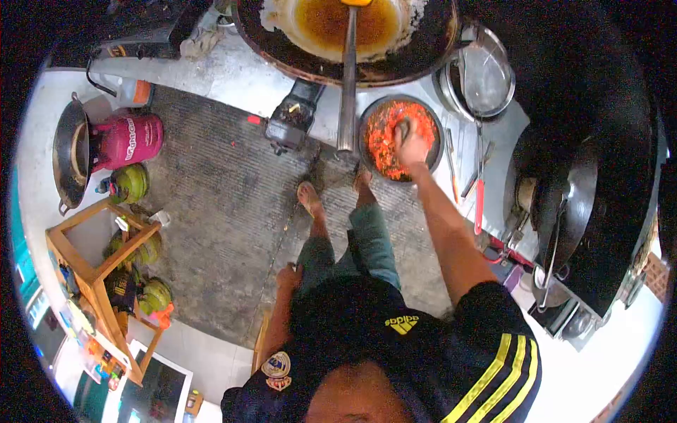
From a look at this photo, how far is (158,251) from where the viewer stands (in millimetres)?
1056

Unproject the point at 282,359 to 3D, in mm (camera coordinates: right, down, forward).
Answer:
(-72, 174, 207)

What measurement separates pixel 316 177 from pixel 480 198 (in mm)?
854

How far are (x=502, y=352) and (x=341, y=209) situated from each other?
114.7 cm

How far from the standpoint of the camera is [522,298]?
1.247 meters

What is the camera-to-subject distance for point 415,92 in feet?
1.763

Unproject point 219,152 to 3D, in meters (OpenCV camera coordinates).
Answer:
(-0.698, -0.341, 1.053)

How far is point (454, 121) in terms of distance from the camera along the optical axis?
0.598m

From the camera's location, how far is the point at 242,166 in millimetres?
1089

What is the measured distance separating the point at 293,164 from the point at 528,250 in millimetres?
1354

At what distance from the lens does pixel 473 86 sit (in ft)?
1.544

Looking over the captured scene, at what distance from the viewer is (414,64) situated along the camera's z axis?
14.61 inches

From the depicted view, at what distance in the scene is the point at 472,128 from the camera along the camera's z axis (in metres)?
0.606

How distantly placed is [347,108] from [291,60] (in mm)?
158

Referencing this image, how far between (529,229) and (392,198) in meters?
0.823

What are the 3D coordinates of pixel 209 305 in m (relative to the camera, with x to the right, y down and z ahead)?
(-1.007, 0.702, 1.301)

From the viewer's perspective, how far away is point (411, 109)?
530 mm
